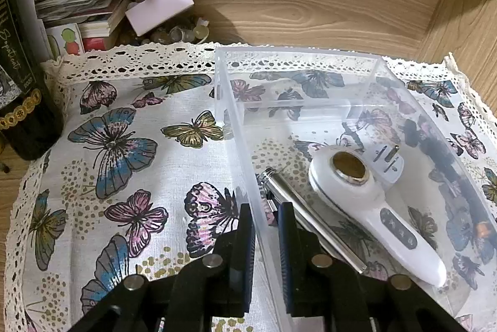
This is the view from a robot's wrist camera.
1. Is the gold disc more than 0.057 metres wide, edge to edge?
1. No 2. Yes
1. No
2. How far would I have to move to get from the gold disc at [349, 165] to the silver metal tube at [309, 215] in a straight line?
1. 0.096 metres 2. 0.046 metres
2. 0.046 metres
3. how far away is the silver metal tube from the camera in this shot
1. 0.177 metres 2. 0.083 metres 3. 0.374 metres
1. 0.177 metres
